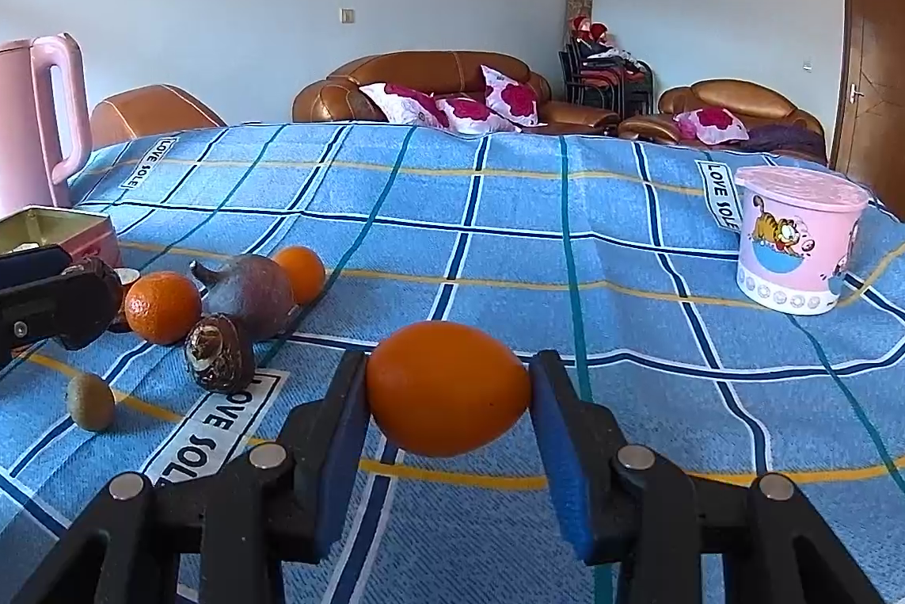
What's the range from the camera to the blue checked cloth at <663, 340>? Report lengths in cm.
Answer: 24.4 centimeters.
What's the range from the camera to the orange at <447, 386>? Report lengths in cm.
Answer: 10.4 centimeters.
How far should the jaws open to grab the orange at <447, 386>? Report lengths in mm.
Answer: 35 millimeters.
